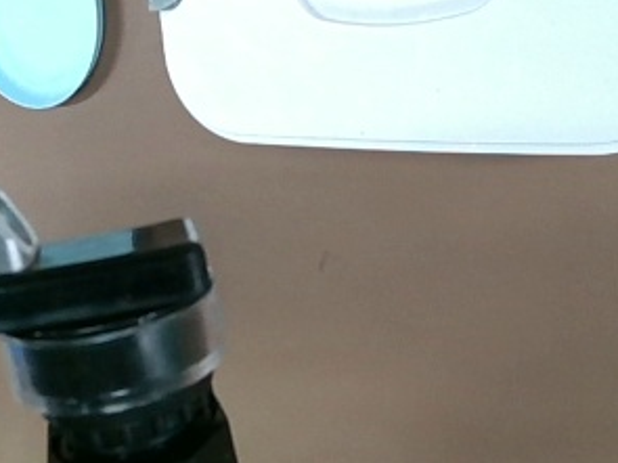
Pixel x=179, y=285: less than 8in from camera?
yes
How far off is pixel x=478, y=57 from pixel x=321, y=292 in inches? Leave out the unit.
12.5
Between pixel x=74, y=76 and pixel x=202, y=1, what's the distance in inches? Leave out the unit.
11.6
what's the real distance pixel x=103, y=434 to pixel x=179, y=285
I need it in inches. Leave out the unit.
0.9
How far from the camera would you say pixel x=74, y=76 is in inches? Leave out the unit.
29.7
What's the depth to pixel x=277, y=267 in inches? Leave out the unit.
28.6
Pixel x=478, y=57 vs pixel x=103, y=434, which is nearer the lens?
pixel x=103, y=434
